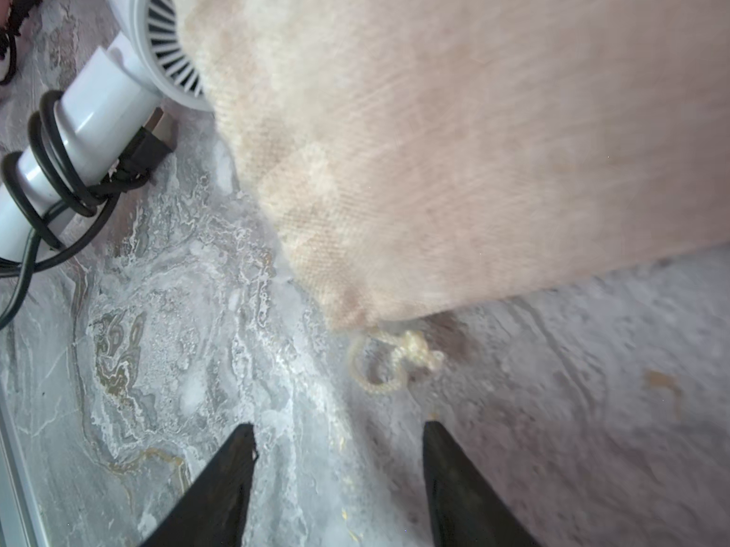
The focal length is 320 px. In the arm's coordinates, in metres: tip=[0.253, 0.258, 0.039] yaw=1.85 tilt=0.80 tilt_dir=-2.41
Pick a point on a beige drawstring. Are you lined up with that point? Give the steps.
Beige drawstring: pixel (410, 345)
Spot straight below the gripper: (365, 422)
Error right in the picture: about 0.019 m
Error up in the picture: about 0.027 m
Picture right, in the arm's axes = (cos(yaw), sin(yaw)) = (cos(1.85), sin(1.85)) = (-0.276, 0.961)
Picture up, in the arm's axes = (-sin(yaw), cos(yaw)) = (-0.961, -0.276)
Move = error right * picture right + error up * picture up = 0.019 * (-0.276, 0.961) + 0.027 * (-0.961, -0.276) = (-0.031, 0.011) m
Target = tip + move = (0.253, 0.258) + (-0.031, 0.011) = (0.222, 0.269) m
Length of the move = sqrt((-0.031)^2 + 0.011^2) = 0.033 m
Lined up (within 0.02 m)? 0.033 >= 0.02, so no
